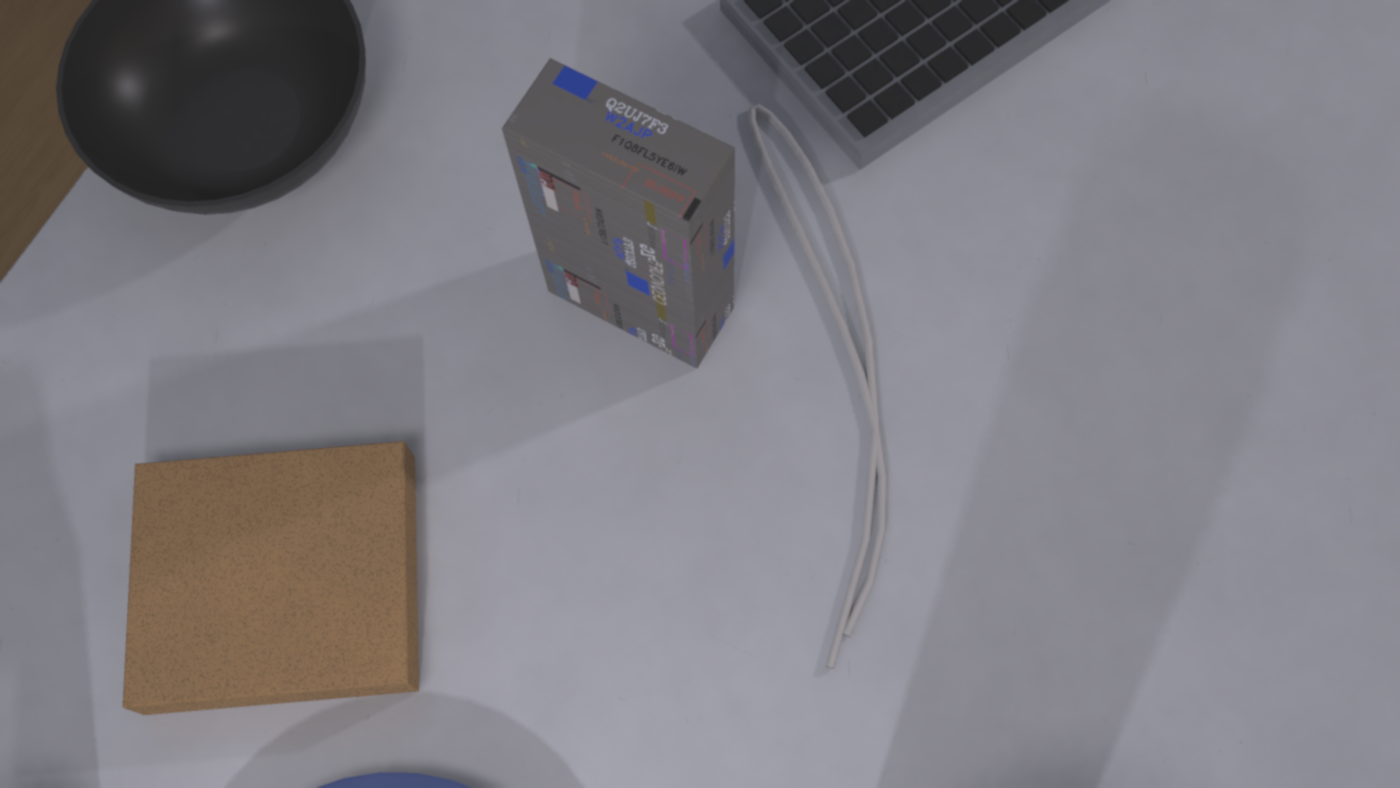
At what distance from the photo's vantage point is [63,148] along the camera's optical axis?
1.676 metres

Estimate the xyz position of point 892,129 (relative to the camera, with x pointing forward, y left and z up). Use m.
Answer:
(0.804, -0.106, 0.145)

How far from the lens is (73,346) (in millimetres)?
784

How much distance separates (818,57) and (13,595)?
0.510 meters

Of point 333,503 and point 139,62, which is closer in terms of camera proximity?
point 333,503

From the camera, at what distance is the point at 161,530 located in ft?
2.359

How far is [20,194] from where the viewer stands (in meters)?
1.657

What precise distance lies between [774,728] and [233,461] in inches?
11.74

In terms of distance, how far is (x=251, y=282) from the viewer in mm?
795

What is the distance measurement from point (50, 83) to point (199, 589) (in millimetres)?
1211

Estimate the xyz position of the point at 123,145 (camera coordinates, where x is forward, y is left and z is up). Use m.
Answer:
(0.801, 0.315, 0.136)

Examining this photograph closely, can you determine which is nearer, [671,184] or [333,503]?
[671,184]

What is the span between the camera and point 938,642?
2.368 ft

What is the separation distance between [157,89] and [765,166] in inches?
13.59

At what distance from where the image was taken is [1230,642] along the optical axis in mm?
719

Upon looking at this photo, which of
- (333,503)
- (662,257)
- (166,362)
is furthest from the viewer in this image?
(166,362)

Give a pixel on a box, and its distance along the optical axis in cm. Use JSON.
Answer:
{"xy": [272, 579], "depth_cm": 71.0}

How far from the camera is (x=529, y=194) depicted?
67.8 centimetres
